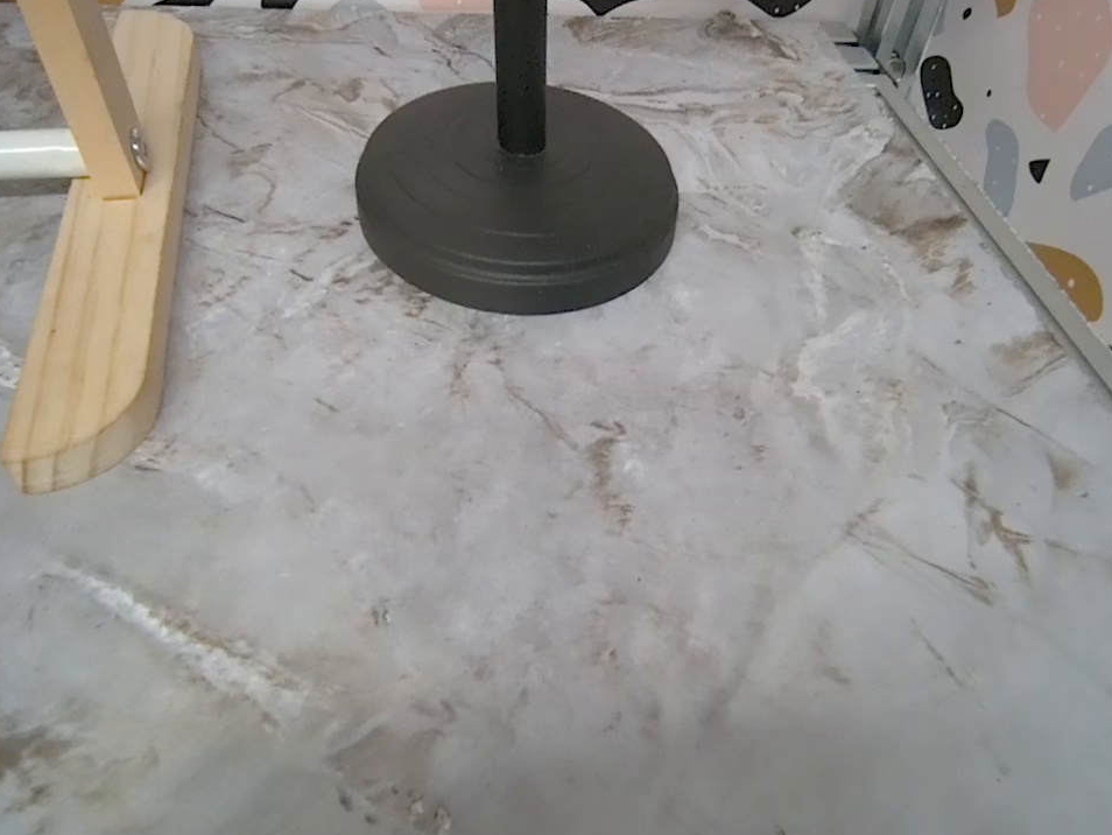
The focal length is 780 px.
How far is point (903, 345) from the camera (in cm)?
25.8
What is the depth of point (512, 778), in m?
0.161
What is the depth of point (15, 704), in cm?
15.9
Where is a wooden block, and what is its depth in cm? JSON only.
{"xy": [88, 398], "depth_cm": 19.5}
